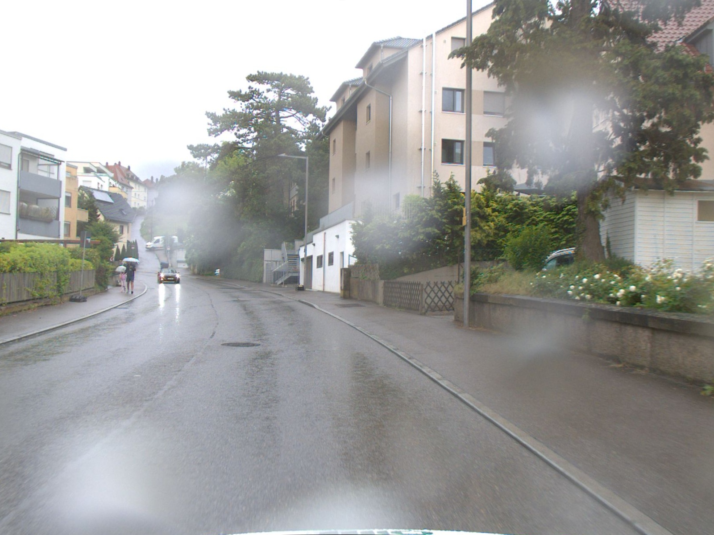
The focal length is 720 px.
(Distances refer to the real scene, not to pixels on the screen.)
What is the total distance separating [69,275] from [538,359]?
849 inches

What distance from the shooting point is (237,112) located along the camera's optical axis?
71.6 meters

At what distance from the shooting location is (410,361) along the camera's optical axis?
39.8 ft

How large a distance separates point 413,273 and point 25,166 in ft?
114

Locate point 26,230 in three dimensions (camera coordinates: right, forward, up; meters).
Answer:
(-21.93, 47.20, 2.32)

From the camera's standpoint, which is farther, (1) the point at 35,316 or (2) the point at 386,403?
(1) the point at 35,316

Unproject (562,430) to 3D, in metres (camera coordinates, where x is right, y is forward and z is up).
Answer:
(1.89, 6.71, -1.43)

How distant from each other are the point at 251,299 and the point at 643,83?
23831mm

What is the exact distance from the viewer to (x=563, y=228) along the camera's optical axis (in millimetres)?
26861

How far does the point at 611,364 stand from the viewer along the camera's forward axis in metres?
10.5

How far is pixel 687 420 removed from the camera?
6874mm

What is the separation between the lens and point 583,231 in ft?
53.6

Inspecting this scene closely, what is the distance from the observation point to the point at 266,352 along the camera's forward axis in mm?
13250

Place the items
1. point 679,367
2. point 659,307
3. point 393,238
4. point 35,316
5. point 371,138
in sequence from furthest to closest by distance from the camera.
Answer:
point 371,138, point 393,238, point 35,316, point 659,307, point 679,367

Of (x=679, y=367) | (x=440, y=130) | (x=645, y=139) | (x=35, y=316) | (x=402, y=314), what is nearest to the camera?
(x=679, y=367)

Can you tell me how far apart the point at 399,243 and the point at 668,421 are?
20.5 m

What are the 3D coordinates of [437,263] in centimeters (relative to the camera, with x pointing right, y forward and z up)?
(310, 2791, 14)

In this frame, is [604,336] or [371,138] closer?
[604,336]

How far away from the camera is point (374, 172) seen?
43328 mm

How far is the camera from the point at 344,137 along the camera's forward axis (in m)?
52.0

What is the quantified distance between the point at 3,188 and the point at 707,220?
42.3 meters

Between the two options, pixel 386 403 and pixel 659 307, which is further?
pixel 659 307

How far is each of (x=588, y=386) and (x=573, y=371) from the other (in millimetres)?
1164
